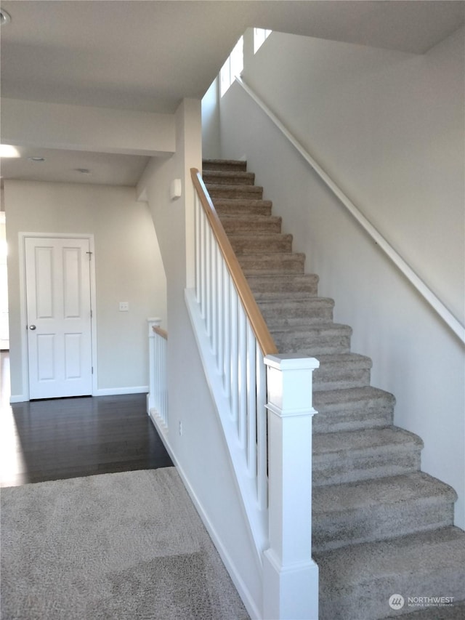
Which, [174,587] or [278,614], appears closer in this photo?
[278,614]

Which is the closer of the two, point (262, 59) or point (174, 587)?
point (174, 587)

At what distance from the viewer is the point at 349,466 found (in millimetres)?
2410

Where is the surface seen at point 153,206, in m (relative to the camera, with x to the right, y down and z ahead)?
(-0.72, -0.95, 4.18)

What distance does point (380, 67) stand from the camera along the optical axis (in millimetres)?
2820

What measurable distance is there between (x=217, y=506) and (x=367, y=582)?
0.83 meters

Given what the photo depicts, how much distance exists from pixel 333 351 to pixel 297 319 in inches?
13.8

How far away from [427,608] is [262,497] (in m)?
0.85

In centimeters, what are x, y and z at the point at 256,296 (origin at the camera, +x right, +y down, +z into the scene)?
(18, -10, 341)

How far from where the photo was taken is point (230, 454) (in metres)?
2.14

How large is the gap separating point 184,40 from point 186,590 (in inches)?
102

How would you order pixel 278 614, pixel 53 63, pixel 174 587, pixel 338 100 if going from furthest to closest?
pixel 338 100
pixel 53 63
pixel 174 587
pixel 278 614

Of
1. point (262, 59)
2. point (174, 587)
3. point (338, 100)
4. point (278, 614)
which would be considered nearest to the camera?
point (278, 614)

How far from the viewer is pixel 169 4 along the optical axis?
1.94 m

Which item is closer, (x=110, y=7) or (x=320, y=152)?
(x=110, y=7)

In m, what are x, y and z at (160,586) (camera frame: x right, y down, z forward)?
(-0.33, 1.25, 2.06)

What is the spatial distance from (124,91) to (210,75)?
1.92 ft

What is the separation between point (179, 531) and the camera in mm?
2541

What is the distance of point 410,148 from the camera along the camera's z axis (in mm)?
2580

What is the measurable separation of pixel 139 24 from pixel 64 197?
371cm

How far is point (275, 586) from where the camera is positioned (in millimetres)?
1680

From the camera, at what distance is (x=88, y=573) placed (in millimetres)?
2162

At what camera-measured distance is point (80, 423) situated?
15.0 ft
